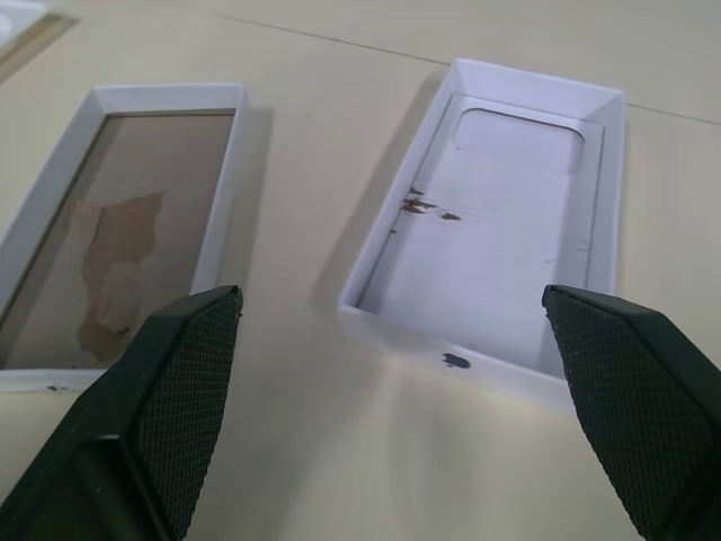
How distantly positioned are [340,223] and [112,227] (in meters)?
0.113

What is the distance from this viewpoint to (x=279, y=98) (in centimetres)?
26.9

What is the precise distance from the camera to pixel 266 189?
227 mm

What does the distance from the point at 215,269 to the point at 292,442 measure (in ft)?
0.281

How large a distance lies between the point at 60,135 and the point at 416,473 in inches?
10.80

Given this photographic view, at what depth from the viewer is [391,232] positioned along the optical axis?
20.8 centimetres

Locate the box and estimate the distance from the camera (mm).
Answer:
[125,225], 217 mm

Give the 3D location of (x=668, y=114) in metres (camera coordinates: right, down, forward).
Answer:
(0.173, -0.086, 0.242)

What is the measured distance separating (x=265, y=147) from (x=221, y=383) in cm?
18.5

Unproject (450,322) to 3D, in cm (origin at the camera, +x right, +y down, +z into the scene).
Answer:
(3.9, 2.1, 18.0)

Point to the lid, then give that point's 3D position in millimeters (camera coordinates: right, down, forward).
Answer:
(507,247), at (69, -10, 202)

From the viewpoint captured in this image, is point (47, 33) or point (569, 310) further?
point (47, 33)

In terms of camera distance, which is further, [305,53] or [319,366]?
[305,53]

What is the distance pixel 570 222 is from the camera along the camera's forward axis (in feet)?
0.692

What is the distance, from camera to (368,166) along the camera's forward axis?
0.768ft

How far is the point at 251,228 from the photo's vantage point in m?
0.213

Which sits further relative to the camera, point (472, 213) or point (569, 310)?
point (472, 213)

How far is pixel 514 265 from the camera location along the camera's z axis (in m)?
0.196

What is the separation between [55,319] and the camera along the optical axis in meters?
0.190
